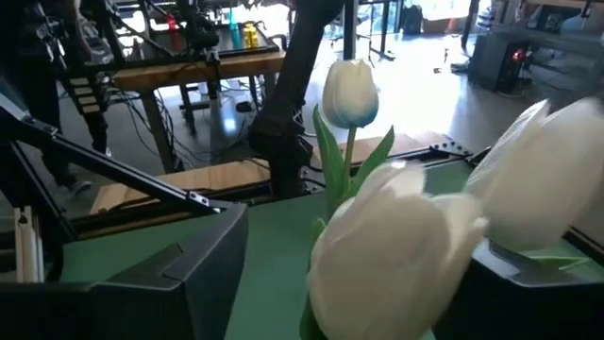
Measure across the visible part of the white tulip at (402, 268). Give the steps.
Actual size ≈ 3.0 cm
Endpoints: (328, 225), (451, 298)
Size in the image = √((451 - 328)² + (298 - 225)²) = 143 px
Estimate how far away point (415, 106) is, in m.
2.914
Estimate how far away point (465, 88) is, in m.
3.221
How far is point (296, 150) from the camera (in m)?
0.494
